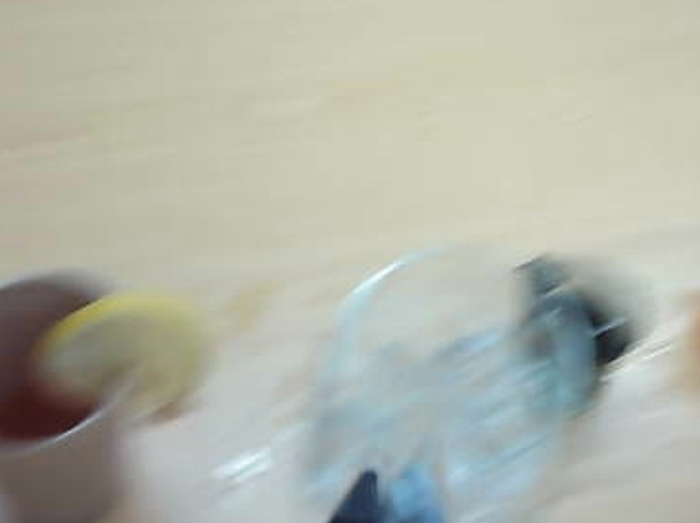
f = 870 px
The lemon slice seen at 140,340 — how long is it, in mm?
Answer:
Approximately 57 mm.
